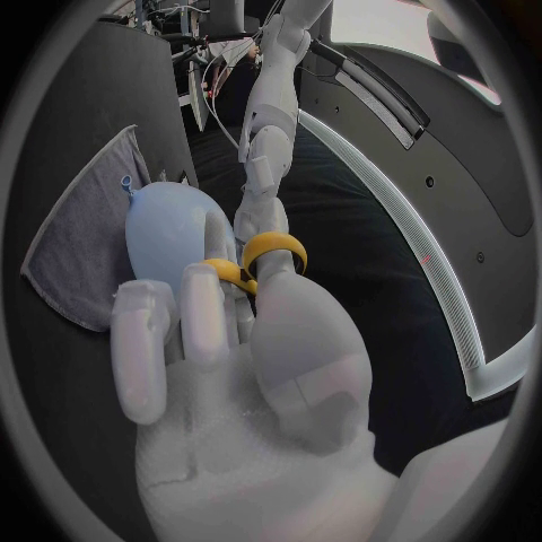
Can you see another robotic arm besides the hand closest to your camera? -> Yes, a pale jointed arm extends from the top of the view.
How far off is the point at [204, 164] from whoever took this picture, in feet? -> 5.0 feet
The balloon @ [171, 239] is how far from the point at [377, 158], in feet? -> 6.1 feet
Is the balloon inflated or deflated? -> Inflated
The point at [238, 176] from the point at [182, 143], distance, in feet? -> 3.1 feet
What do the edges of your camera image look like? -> Dark, with a circular fisheye border
